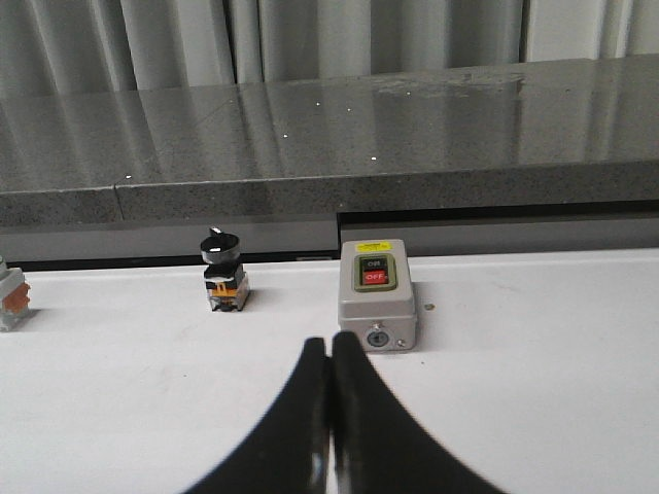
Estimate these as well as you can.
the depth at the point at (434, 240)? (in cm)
52.7 cm
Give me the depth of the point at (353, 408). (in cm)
8.1 cm
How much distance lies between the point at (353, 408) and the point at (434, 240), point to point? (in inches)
18.1 in
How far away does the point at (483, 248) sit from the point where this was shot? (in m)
0.527 m
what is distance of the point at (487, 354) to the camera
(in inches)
15.2 in
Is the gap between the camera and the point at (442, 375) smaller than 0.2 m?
no
